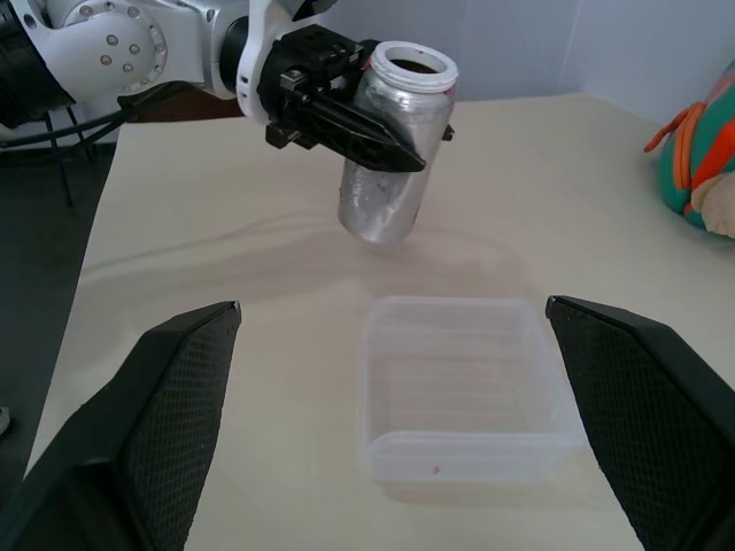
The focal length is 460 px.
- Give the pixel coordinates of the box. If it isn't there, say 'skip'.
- x=459, y=380
